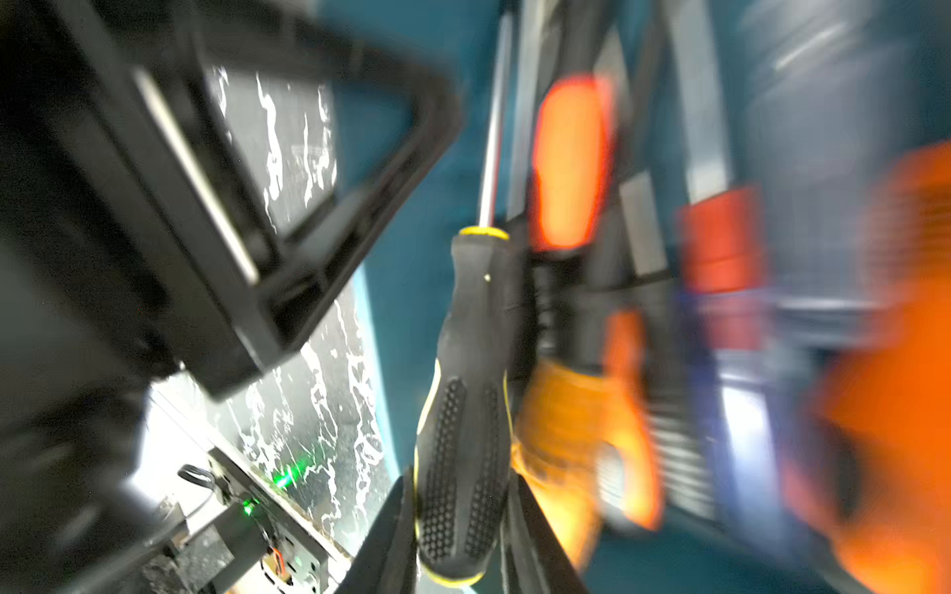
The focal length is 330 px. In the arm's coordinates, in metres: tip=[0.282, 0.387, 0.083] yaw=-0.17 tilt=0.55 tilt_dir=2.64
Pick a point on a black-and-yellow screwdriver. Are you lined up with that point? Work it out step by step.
Black-and-yellow screwdriver: at (453, 469)
Spot straight below the gripper: (464, 490)
Gap right in the image ≈ 0.001 m
Gap up in the image ≈ 0.013 m
Image right, in the arm's axes = (cos(yaw), sin(yaw)) = (cos(-0.17), sin(-0.17)) = (0.986, -0.169)
Image up, in the arm's axes = (-sin(yaw), cos(yaw)) = (0.169, 0.986)
Move = gap right · image right + gap up · image up = 0.001 · (0.986, -0.169) + 0.013 · (0.169, 0.986) = (0.003, 0.013) m
Goal = tip + move = (0.282, 0.387) + (0.003, 0.013) = (0.285, 0.400) m
Length of the move = √(0.003² + 0.013²) = 0.013 m
Lined up (within 0.02 m)? 0.013 < 0.02, so yes
